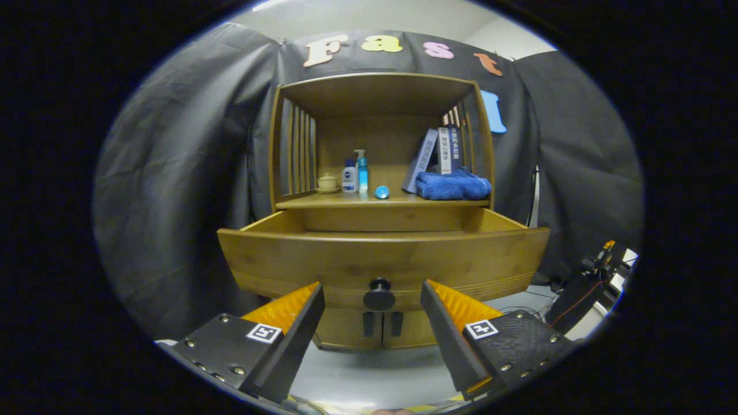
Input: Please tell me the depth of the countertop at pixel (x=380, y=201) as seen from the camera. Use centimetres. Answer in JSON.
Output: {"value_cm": 40.8}
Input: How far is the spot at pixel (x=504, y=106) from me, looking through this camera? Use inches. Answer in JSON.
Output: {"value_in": 27.4}
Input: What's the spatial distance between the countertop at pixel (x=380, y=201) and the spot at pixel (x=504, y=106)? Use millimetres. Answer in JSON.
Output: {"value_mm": 1038}
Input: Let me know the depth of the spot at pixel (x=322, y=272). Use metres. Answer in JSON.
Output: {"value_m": 0.199}
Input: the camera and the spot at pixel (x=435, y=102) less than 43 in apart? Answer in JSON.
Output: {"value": true}
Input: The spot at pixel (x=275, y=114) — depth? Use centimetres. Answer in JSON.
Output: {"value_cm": 37.7}
